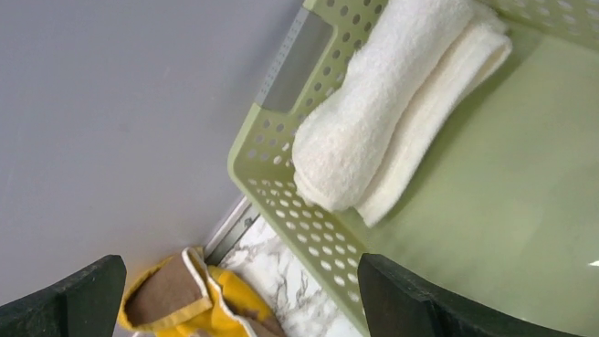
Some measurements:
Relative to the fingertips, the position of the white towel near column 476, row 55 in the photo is higher.
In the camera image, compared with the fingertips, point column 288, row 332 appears lower.
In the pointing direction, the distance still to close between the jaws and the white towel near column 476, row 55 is 150mm.
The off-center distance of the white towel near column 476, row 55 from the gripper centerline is 143mm right.
